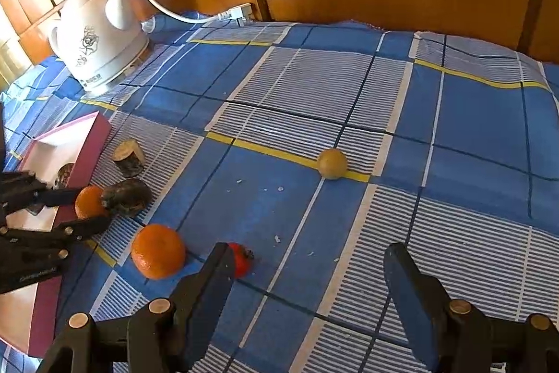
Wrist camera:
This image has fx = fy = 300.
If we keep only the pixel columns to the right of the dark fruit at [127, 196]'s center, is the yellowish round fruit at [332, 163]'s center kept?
Yes.
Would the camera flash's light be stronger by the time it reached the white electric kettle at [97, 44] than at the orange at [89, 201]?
No.
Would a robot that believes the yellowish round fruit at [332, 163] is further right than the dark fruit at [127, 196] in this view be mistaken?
No.
